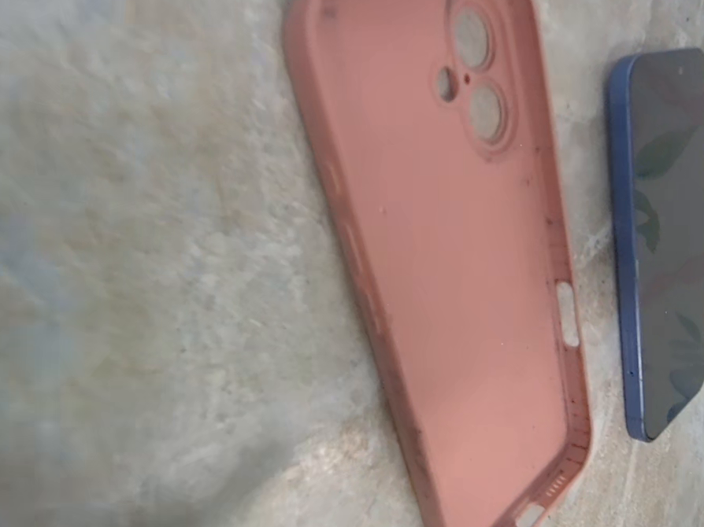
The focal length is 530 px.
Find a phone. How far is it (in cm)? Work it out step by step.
Position in the image: (665, 241)
Endpoints: (656, 52), (656, 437)
Size in the image = 437 - 52 = 385 px
Physical size ~ 14.8 cm
Distance = focal length * physical size / size in the image = 530 * 14.8 / 385 = 20.4 cm
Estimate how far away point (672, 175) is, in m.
0.218
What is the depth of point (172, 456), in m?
0.100
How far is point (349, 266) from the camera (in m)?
0.123
